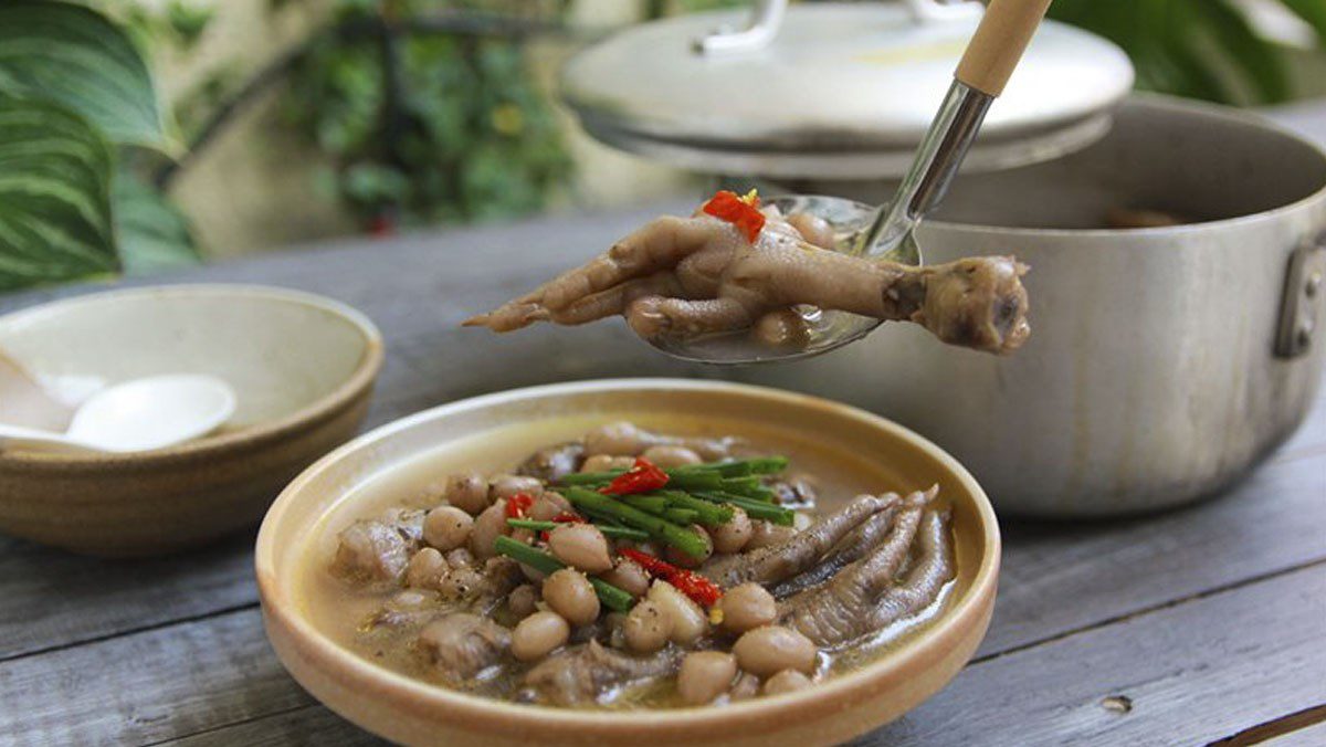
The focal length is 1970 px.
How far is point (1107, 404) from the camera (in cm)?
54.7
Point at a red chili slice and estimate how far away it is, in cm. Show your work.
Location: (677, 577)
Edge pixels: (622, 549), (718, 599)
Size in the image = √((718 - 622)² + (599 - 549)²) = 108 px
Physical size ≈ 2.6 cm
Depth = focal length × physical size / size in the image = 1970 × 2.6 / 108 = 47.4 cm
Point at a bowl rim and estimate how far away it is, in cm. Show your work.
Location: (645, 716)
Edge pixels: (259, 595), (996, 568)
Size in the image = √((996 - 259)² + (595 - 568)²) = 737 px
Physical size ≈ 16.1 cm
Depth = focal length × physical size / size in the image = 1970 × 16.1 / 737 = 43.0 cm
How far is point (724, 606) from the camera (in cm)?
46.7
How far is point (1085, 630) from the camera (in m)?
0.528
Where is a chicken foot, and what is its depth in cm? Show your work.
Location: (770, 285)
Edge pixels: (472, 317), (1025, 293)
Size in the image = √((1025 - 472)² + (317 - 293)²) = 554 px
Physical size ≈ 13.6 cm
Depth = focal length × physical size / size in the image = 1970 × 13.6 / 554 = 48.4 cm
